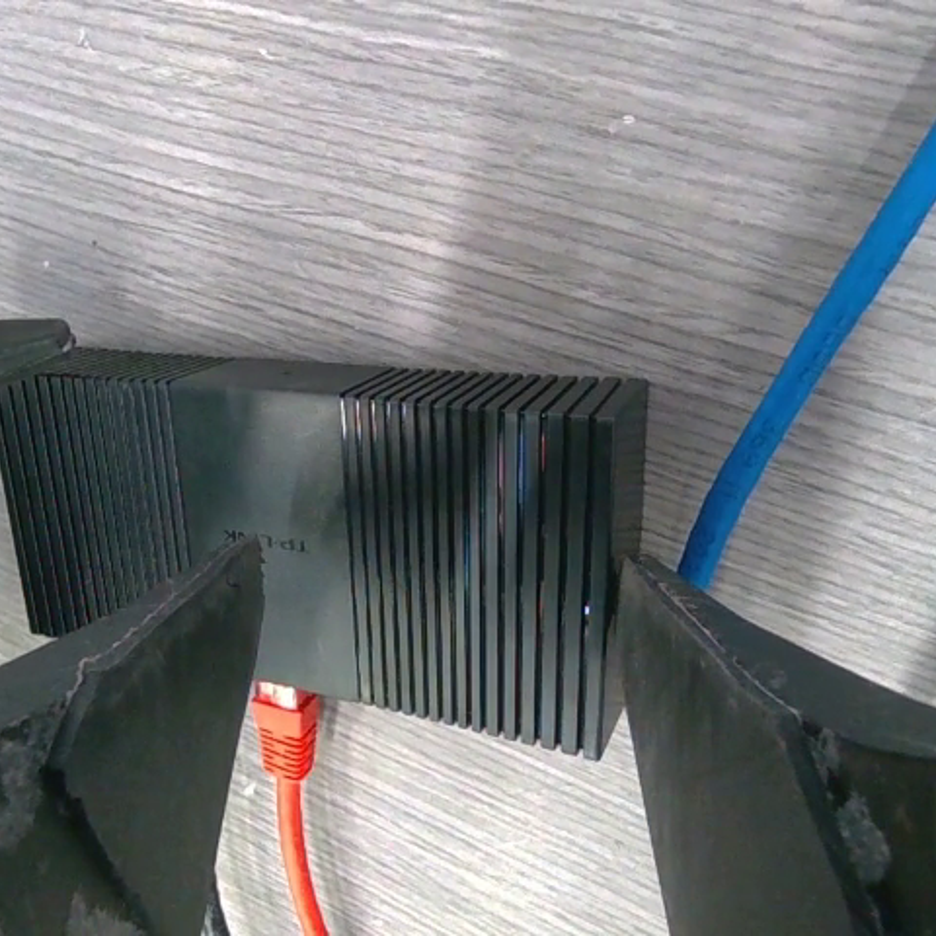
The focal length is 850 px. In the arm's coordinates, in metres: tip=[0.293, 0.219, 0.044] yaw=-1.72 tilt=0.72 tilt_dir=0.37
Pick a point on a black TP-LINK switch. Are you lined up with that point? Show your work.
Black TP-LINK switch: pixel (431, 488)
Going straight down, the gripper lands at: (438, 557)
Gap right in the picture ≈ -0.001 m
Gap up in the picture ≈ 0.013 m
Picture right, in the arm's axes = (cos(yaw), sin(yaw)) = (cos(-1.72), sin(-1.72)) = (-0.149, -0.989)
Picture up, in the arm's axes = (-sin(yaw), cos(yaw)) = (0.989, -0.149)
Move = gap right × picture right + gap up × picture up = -0.001 × (-0.149, -0.989) + 0.013 × (0.989, -0.149) = (0.013, -0.001) m
New position = tip + move = (0.293, 0.219) + (0.013, -0.001) = (0.306, 0.218) m
Length of the move = √(0.013² + (-0.001)²) = 0.013 m
Lined up (within 0.02 m)? 0.013 < 0.02, so yes
